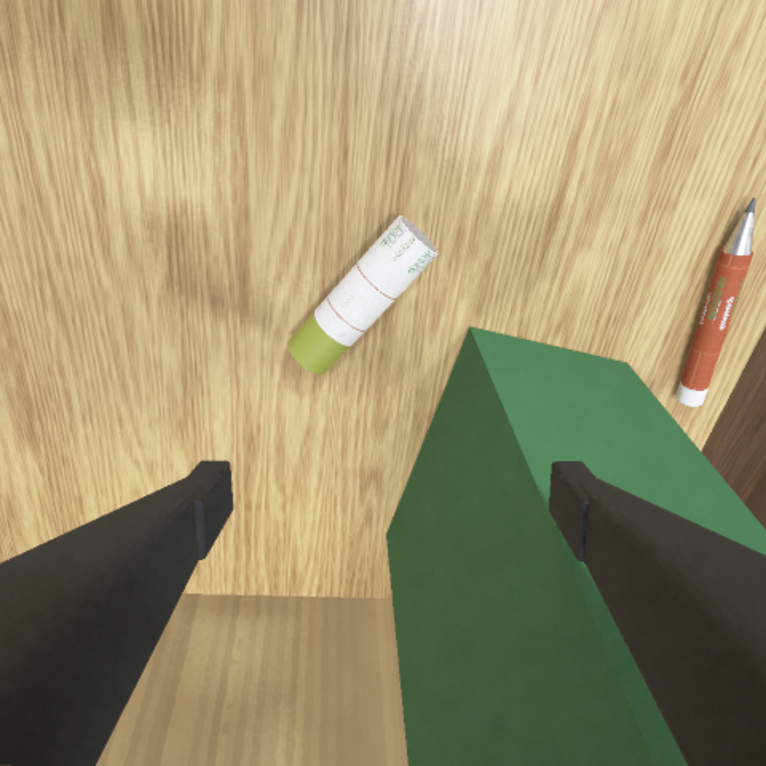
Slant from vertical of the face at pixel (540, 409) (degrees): 0
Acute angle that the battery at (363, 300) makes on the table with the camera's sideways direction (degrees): 48
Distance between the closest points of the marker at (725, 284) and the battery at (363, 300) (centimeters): 11.9
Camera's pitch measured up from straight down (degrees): 33
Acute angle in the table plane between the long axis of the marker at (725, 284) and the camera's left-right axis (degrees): 89
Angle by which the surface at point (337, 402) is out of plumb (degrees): 90
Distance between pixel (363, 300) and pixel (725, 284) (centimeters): 15.1
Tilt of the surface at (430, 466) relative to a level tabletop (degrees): 90
